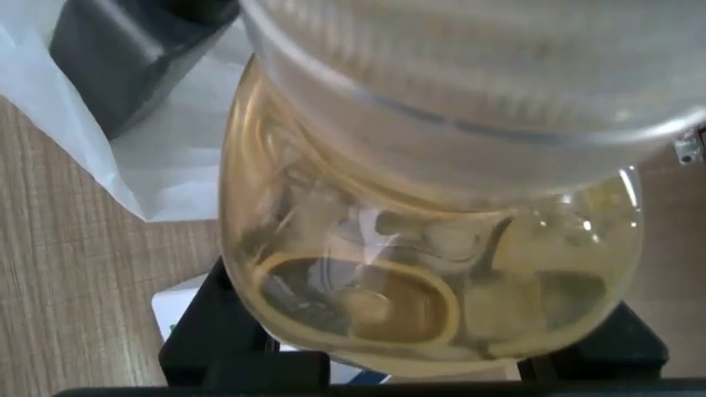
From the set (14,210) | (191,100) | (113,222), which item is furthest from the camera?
(191,100)

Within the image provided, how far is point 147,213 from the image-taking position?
0.16 meters

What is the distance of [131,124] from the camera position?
167mm

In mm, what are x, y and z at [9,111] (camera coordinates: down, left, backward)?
(-39, 155, -161)

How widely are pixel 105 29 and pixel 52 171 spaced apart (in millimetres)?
90

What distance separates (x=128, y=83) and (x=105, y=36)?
1.7 cm

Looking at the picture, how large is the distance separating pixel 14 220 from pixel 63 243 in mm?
20

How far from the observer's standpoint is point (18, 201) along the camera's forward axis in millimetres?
157

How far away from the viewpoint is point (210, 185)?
18.2cm

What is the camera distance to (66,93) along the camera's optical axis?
13.2 cm

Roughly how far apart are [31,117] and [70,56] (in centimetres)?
3.5

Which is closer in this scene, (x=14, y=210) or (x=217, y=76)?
(x=14, y=210)

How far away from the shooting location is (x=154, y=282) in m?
0.19

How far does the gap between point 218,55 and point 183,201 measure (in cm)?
11.9

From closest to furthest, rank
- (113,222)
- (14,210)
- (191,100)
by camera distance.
(14,210) → (113,222) → (191,100)

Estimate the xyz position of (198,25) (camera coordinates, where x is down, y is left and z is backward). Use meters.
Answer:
(-0.061, 0.055, -0.126)

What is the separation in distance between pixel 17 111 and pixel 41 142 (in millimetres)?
16

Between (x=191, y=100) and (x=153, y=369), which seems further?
(x=191, y=100)

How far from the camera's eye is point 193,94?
0.728ft

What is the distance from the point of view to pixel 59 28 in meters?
0.12

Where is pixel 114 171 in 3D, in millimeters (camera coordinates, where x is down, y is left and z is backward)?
(-11, 99, -149)

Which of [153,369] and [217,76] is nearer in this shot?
[153,369]

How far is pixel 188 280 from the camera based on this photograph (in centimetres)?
18.5
